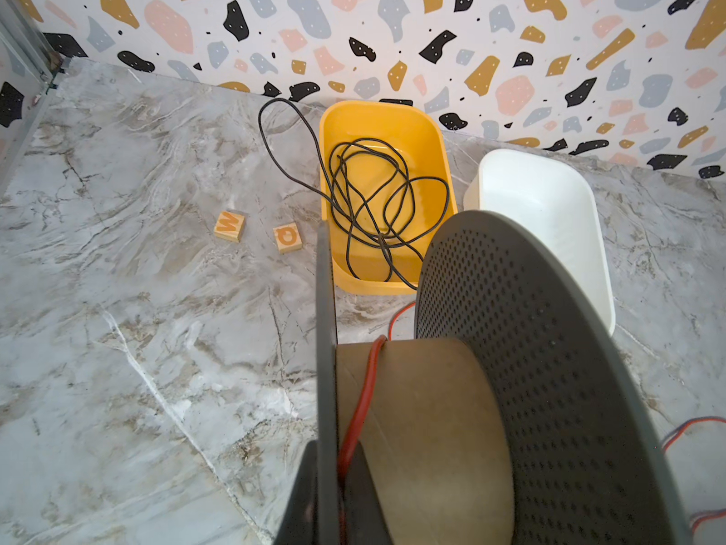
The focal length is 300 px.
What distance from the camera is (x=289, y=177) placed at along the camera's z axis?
41.5cm

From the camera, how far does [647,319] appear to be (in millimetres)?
469

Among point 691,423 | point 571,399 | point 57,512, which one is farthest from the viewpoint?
point 691,423

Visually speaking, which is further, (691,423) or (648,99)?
(648,99)

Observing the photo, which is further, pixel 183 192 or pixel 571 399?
pixel 183 192

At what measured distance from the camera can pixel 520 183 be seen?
0.475m

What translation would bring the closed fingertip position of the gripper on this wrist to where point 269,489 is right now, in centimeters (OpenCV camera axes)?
(-8.5, 14.8, 19.9)

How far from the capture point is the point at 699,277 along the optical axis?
52.2cm

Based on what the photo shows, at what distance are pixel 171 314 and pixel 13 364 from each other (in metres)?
0.153

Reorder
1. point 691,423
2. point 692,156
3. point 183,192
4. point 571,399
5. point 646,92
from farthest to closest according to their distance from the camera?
point 692,156
point 646,92
point 691,423
point 183,192
point 571,399

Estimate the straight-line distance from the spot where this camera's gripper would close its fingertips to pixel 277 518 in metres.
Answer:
0.267

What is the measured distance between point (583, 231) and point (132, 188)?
1.934 feet

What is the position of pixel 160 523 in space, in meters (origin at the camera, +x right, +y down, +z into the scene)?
(-0.190, 0.220, 0.261)

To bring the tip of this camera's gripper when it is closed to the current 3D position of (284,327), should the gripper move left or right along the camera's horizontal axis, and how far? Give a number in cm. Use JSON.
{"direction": "left", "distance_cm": 8.5}

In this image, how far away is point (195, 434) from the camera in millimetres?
292

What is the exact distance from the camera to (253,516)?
11.01 inches

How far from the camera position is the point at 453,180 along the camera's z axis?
0.486m

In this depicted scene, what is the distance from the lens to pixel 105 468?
0.871 ft

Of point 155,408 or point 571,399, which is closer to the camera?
point 571,399

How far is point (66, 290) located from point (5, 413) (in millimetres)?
121

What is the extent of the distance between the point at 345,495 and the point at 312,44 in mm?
499

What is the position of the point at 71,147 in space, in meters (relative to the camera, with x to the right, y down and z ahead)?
(-0.378, -0.151, 0.372)

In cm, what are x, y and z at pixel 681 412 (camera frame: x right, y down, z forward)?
(41.2, 17.0, 42.6)

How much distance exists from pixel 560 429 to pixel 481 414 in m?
0.028

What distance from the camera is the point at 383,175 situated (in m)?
0.455

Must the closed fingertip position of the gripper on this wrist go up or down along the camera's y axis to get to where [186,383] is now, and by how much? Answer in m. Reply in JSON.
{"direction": "down", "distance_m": 0.055}

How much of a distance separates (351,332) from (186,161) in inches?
12.10
